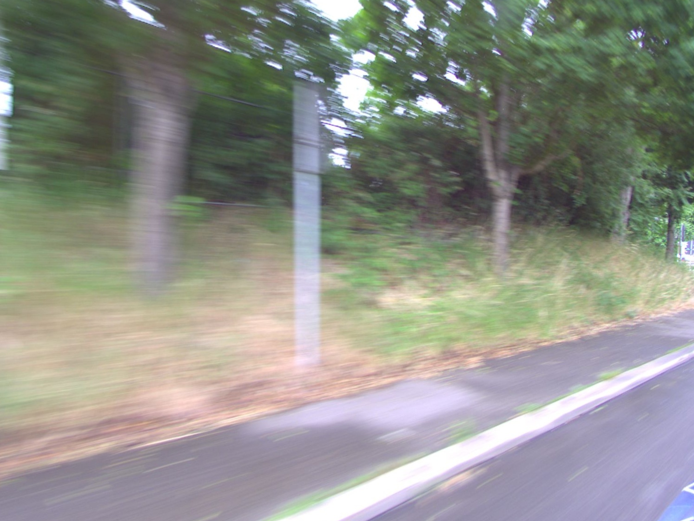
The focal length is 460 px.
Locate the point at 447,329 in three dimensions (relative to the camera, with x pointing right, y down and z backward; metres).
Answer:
(1.53, 1.01, -7.11)

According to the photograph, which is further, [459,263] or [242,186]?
[459,263]

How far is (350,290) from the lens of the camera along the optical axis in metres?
6.70

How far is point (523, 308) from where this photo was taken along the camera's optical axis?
8.61m

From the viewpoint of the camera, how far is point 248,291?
5.65 meters

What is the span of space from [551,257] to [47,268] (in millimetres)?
12164

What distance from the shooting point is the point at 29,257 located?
4.36 meters

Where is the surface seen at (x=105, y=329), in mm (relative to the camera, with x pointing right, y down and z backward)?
(-2235, 612, -4188)

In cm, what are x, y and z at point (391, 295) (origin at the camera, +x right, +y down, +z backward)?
(73, 56, -770)

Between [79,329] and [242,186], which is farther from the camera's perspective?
[242,186]

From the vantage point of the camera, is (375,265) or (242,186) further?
(242,186)

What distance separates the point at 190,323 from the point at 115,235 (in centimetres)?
180

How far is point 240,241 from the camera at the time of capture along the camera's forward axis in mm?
7231

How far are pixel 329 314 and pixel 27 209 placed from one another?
3849 mm

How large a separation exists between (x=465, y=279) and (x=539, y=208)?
26.3ft

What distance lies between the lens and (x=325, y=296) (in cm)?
655

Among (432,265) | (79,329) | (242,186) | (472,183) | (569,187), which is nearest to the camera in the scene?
(79,329)

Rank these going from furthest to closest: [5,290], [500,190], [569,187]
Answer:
1. [569,187]
2. [500,190]
3. [5,290]

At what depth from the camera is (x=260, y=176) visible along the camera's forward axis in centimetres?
924

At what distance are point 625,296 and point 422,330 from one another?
332 inches

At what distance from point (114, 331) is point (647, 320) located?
1115 cm

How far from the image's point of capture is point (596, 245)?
16138mm

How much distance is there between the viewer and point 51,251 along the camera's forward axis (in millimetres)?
5161
